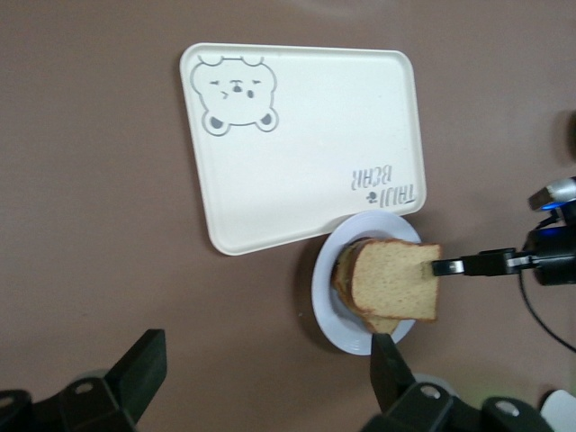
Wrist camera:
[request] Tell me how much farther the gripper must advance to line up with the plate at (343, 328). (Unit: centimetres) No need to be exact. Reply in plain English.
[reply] Measured along the approach axis, the fingertips are short of the plate at (343, 328) by 34 centimetres.
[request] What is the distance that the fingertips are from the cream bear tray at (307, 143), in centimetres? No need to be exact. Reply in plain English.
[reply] Right now, the cream bear tray at (307, 143) is 38 centimetres from the gripper tips.
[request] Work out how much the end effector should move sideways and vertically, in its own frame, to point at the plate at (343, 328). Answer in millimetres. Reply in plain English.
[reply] Aligning the claw with the plate at (343, 328) in the gripper frame takes 87 millimetres right and 128 millimetres down.
